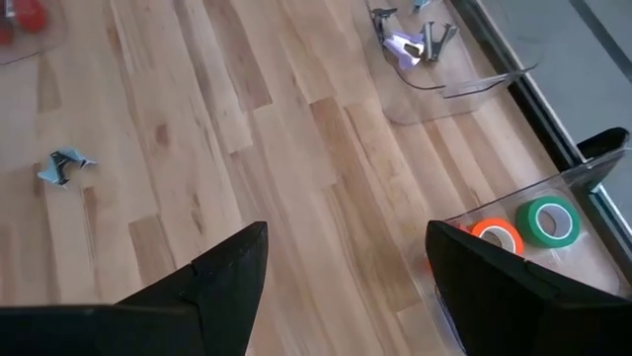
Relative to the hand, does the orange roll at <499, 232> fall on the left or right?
Right.
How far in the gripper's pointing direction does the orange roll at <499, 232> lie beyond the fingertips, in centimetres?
23.4 centimetres.
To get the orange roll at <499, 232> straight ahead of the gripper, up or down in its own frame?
Down.
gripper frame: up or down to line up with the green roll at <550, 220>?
Down.
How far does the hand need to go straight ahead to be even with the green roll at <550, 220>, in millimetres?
245 millimetres.
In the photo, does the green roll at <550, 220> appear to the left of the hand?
No.
